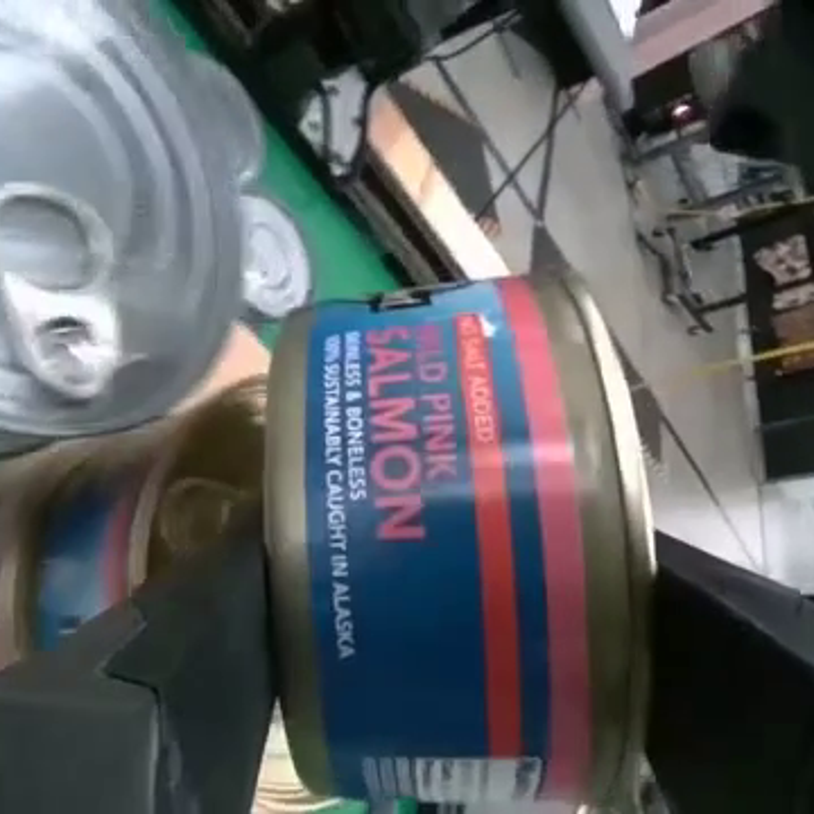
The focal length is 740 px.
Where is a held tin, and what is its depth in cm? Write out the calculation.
Pixel: (460, 543)
Opposite edges: (265, 534), (652, 534)
Size in pixels = 652 - 265 = 387 px
True size ≈ 4.5 cm
Depth = focal length × true size / size in pixels = 740 × 4.5 / 387 = 8.6 cm
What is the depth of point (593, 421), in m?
0.087
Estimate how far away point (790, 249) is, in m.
4.974
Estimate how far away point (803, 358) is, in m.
4.889
